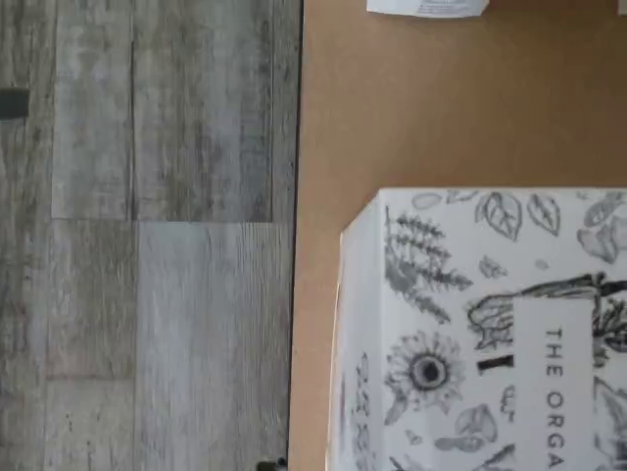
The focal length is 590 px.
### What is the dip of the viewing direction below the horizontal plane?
Approx. 87°

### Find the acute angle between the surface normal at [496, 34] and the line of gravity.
Approx. 0°

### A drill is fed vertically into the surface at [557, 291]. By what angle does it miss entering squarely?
Approx. 5°

